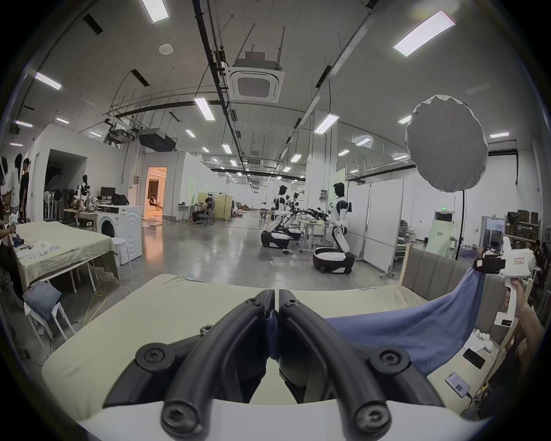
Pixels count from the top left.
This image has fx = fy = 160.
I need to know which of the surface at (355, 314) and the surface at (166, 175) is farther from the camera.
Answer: When the surface at (355, 314) and the surface at (166, 175) are compared by camera distance, the farther is the surface at (166, 175).
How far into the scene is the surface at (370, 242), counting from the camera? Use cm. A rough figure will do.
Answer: Measured from the camera, the surface at (370, 242) is 314 cm away.
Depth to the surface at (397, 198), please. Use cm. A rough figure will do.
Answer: Relative to the camera, the surface at (397, 198) sits at a depth of 242 cm.
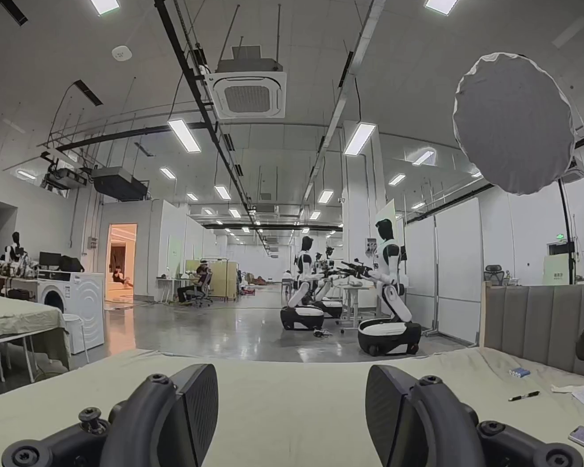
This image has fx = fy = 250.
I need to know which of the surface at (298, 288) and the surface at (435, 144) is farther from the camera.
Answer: When the surface at (298, 288) and the surface at (435, 144) are compared by camera distance, the farther is the surface at (435, 144).
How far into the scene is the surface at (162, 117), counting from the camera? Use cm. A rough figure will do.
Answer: Measured from the camera, the surface at (162, 117) is 572 cm away.
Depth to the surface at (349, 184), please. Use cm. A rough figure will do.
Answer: Relative to the camera, the surface at (349, 184) sits at a depth of 673 cm.
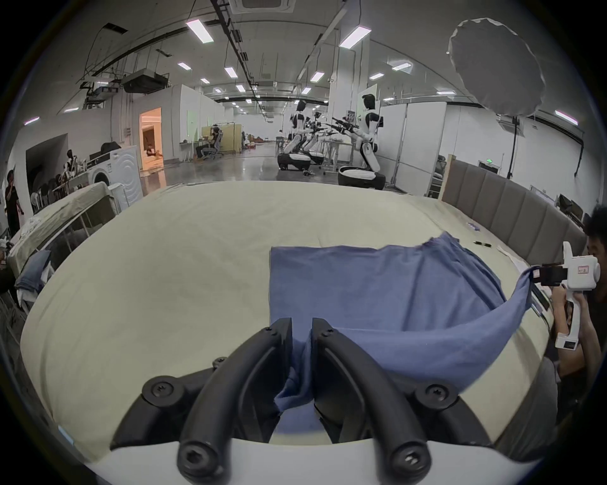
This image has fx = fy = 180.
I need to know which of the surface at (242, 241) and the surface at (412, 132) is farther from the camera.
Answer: When the surface at (242, 241) and the surface at (412, 132) are compared by camera distance, the farther is the surface at (412, 132).
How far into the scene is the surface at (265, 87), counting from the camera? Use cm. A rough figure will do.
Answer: Measured from the camera, the surface at (265, 87) is 555 cm away.
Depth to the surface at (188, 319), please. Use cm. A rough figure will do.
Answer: Relative to the camera, the surface at (188, 319) sits at a depth of 22 cm.
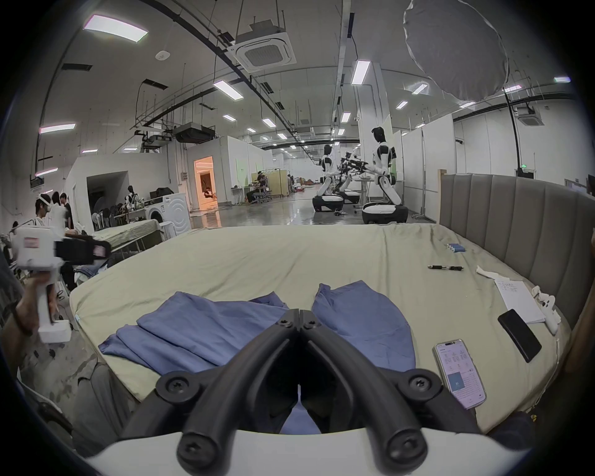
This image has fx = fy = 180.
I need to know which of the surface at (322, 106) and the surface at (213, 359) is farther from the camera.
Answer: When the surface at (322, 106) and the surface at (213, 359) are compared by camera distance, the farther is the surface at (322, 106).
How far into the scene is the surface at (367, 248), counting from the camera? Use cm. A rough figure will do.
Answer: Measured from the camera, the surface at (367, 248) is 72 cm away.
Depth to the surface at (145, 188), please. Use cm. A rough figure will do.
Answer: Relative to the camera, the surface at (145, 188) sits at a depth of 511 cm.
